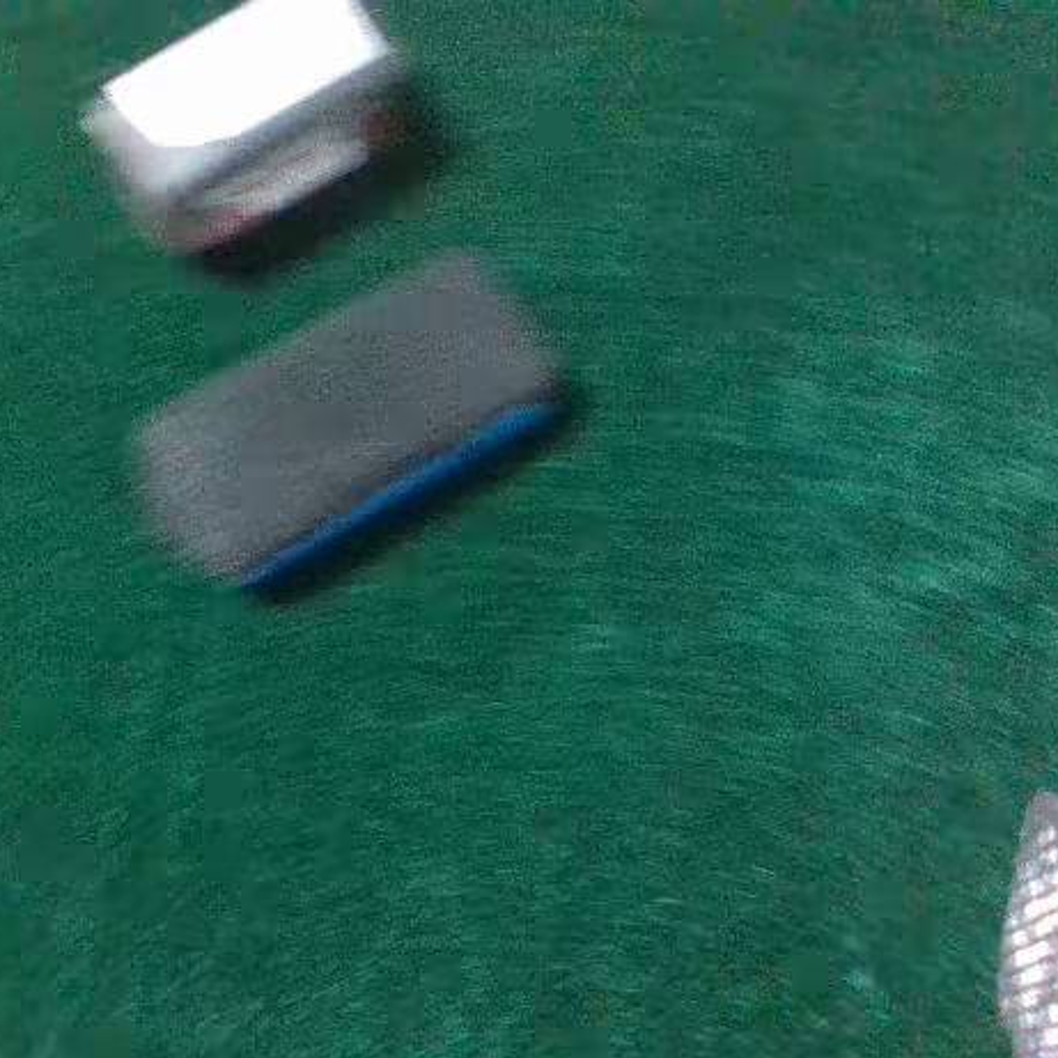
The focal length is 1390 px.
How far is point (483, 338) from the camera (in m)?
0.40
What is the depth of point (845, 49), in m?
0.45
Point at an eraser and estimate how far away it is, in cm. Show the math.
Position in the image: (304, 446)
Endpoints: (163, 526), (524, 321)
Size in pixels = √((524 - 163)² + (526 - 321)²) = 415 px
True size ≈ 11.8 cm
Distance = focal length × true size / size in pixels = 1390 × 11.8 / 415 = 39.5 cm
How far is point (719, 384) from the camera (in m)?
0.43
